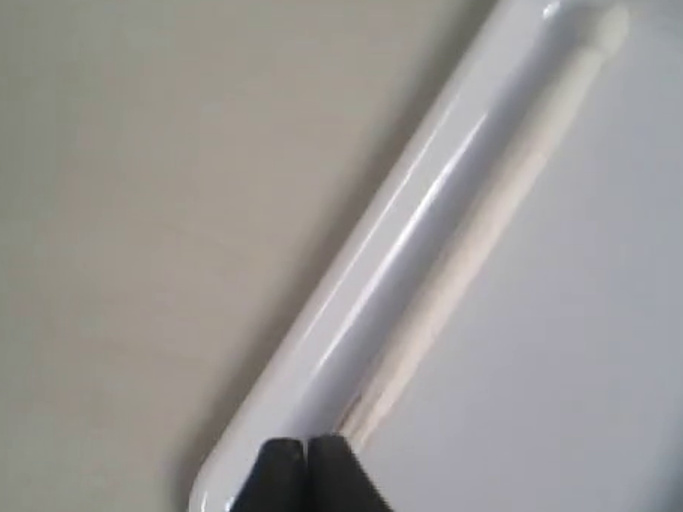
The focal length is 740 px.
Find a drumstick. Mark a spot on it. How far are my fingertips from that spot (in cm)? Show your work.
Where the fingertips would meet: at (302, 496), depth ≈ 12.0 cm
Drumstick: at (547, 120), depth ≈ 25.6 cm
Forward = object depth − fingertip depth = 25.6 − 12.0 = 13.6 cm
Right of the fingertips ≈ 8.6 cm
Down from the fingertips ≈ -9.1 cm
Distance = √(forward² + right² + down²) = √(13.6² + 8.6² + (-9.1)²) = 18.5 cm
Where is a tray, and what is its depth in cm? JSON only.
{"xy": [563, 436], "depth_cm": 24.7}
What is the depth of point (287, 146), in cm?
29.4
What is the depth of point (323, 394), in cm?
27.5
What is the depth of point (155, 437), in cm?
29.8
